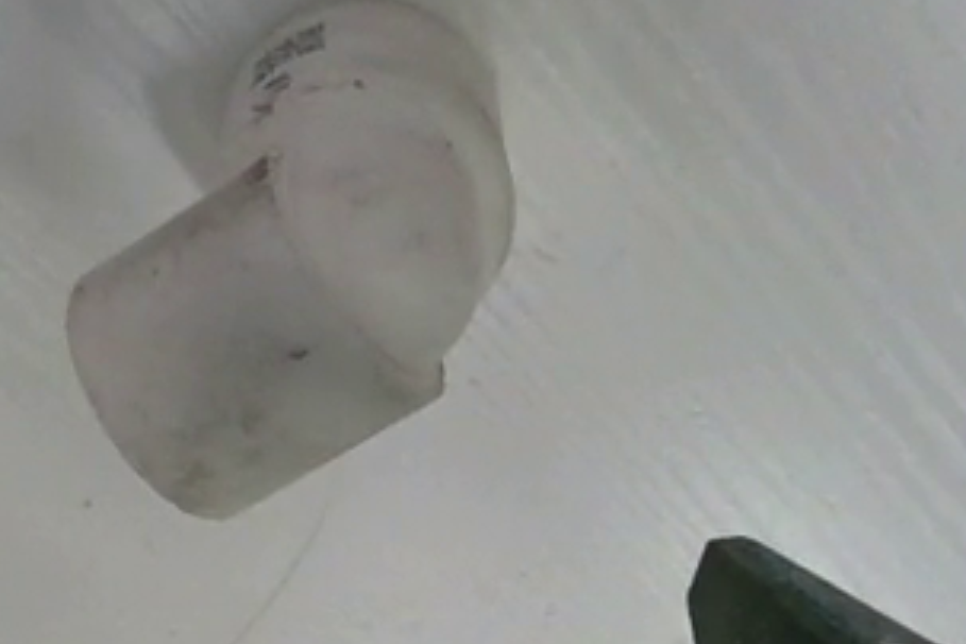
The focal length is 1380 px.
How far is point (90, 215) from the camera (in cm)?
19.7
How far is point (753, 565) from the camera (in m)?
0.135
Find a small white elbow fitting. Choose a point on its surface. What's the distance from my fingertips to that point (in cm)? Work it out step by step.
Where the fingertips would meet: at (303, 565), depth: about 14.9 cm
Small white elbow fitting: at (266, 326), depth: about 14.3 cm
Ahead = object depth - fingertip depth = 14.3 - 14.9 = -0.6 cm
Right of the fingertips: about -0.4 cm
Down from the fingertips: about -2.5 cm
Straight-line distance = sqrt(ahead^2 + right^2 + down^2) = sqrt((-0.6)^2 + (-0.4)^2 + (-2.5)^2) = 2.6 cm
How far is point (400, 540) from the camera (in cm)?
22.8
